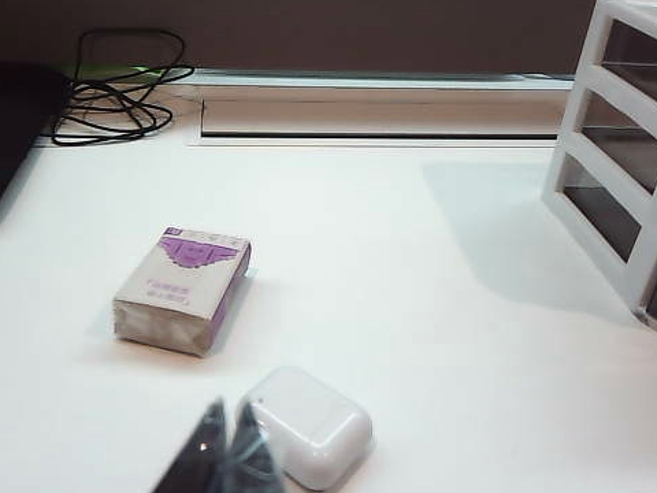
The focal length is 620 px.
**Question:** How far across, left or right, is the white case @ (308, 425) from the jaws? (Unit: millimetres)
**Answer:** right: 15 mm

**Question:** Forward distance along the gripper's axis, fingertips to the white case @ (308, 425)? (Unit: millimetres)
**Answer:** 118 mm

